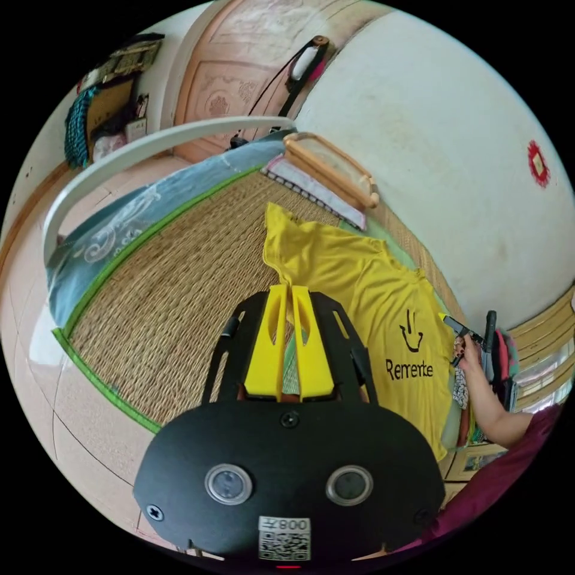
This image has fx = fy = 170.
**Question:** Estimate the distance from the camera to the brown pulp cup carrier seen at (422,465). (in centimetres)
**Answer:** no brown pulp cup carrier in this image

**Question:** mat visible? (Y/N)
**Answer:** Y

